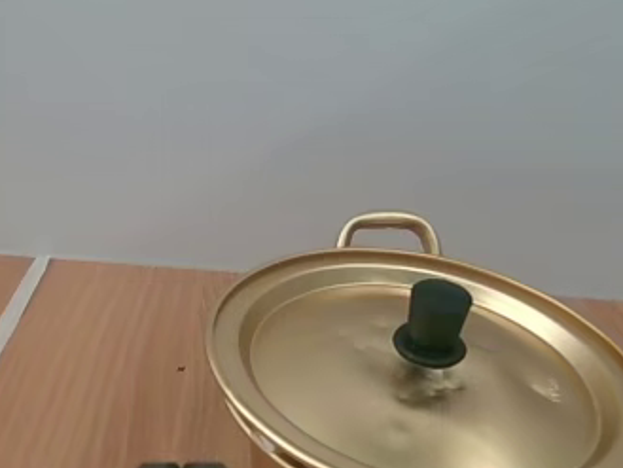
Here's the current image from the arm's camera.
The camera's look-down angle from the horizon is 24°.
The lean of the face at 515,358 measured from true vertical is 81°.
